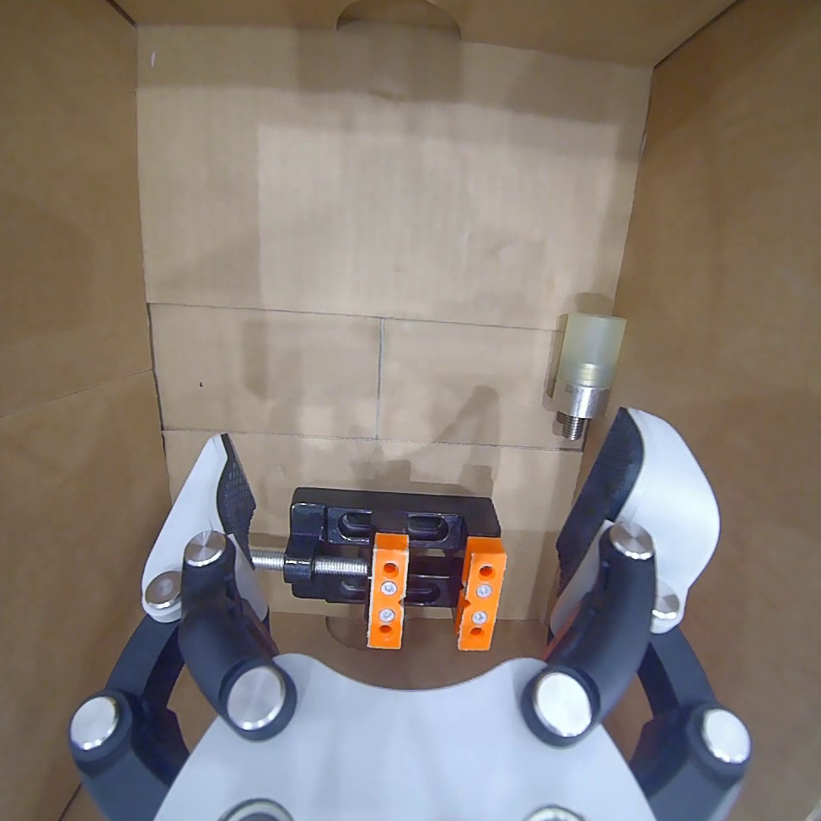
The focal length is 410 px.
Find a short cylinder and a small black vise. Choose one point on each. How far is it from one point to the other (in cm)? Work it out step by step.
Short cylinder: at (587, 365), depth ≈ 18.4 cm
Small black vise: at (396, 564), depth ≈ 17.9 cm
Offset across the image ≈ 12.2 cm
Depth offset = 18.4 − 17.9 = 0.5 cm
Distance = √(offset across the image² + depth offset²) = √(12.2² + 0.5²) = 12.2 cm
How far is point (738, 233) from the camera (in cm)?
12.2
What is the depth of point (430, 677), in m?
0.214
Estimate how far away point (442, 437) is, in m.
0.216
